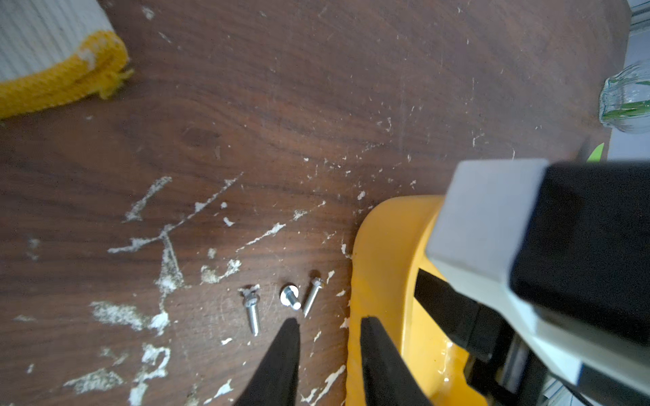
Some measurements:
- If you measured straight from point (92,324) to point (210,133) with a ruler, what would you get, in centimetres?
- 9.8 centimeters
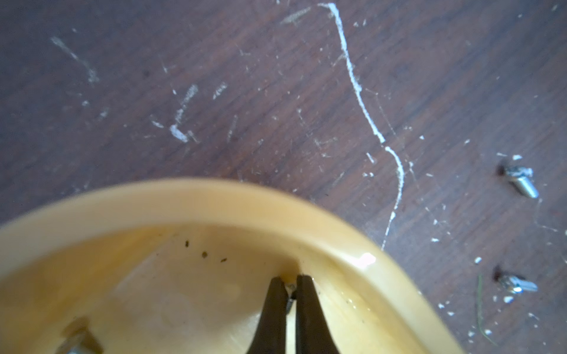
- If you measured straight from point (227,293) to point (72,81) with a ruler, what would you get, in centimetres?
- 10.9 centimeters
